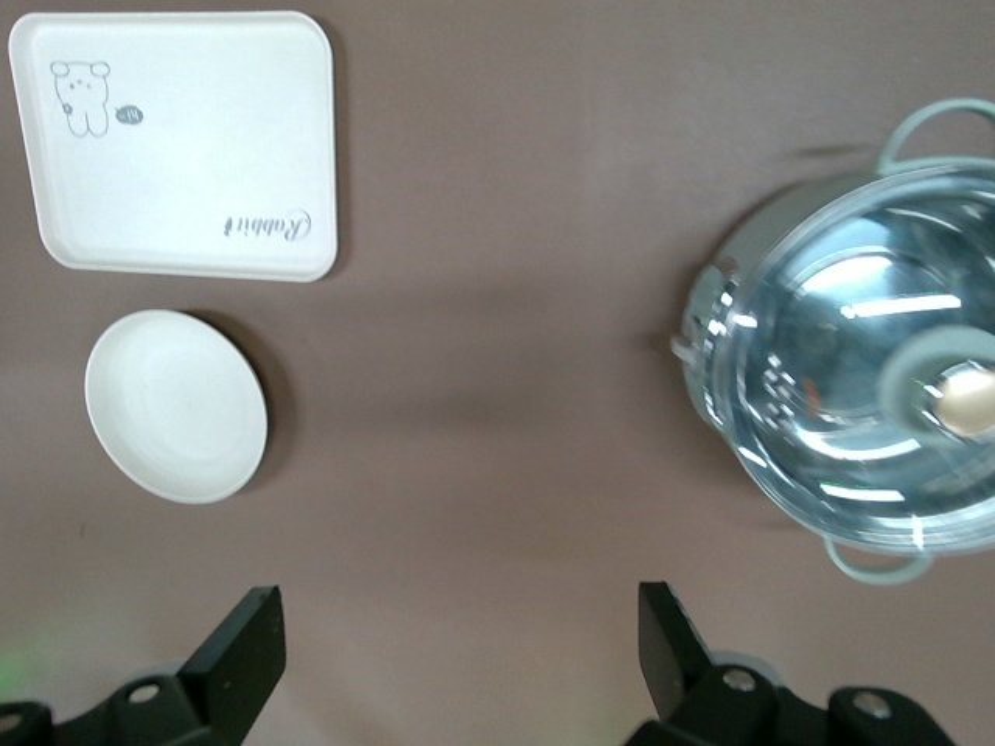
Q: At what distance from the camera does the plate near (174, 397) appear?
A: 61.0 cm.
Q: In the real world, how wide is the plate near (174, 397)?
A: 19.8 cm.
